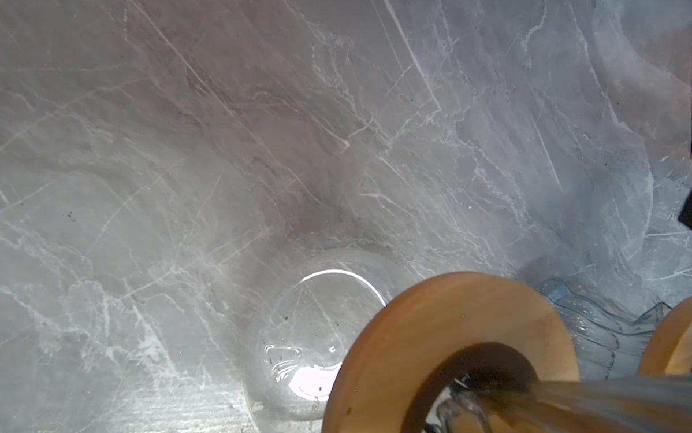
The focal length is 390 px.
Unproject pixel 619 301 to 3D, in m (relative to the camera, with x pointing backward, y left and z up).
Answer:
(-0.351, -0.241, -0.071)

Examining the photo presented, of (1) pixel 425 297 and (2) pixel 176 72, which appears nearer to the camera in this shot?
(1) pixel 425 297

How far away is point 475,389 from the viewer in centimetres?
12.3

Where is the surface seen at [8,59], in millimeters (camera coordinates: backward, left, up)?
(-167, 146, 63)

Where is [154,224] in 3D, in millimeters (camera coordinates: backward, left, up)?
(-192, 97, -4)

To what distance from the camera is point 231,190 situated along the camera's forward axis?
0.208 m

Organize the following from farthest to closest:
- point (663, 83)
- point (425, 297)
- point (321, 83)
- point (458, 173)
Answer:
point (663, 83) > point (458, 173) > point (321, 83) > point (425, 297)

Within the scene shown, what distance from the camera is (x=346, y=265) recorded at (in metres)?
0.238

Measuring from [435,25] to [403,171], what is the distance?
0.087m

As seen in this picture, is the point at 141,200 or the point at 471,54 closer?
the point at 141,200

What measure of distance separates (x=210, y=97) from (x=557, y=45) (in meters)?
0.252

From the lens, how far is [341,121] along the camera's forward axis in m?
0.233

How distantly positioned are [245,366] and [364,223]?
10.6 cm

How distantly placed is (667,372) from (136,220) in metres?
0.272

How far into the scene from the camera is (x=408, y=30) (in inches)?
9.83

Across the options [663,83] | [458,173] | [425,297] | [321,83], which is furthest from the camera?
[663,83]

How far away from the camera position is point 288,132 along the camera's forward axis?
22.0cm

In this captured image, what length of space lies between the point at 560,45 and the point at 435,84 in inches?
4.52

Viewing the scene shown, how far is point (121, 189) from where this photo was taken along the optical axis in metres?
0.186

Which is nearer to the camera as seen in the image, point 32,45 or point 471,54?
point 32,45

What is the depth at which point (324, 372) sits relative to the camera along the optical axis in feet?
0.768

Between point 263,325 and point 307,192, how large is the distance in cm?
7.6

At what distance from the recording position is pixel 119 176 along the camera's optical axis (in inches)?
7.30
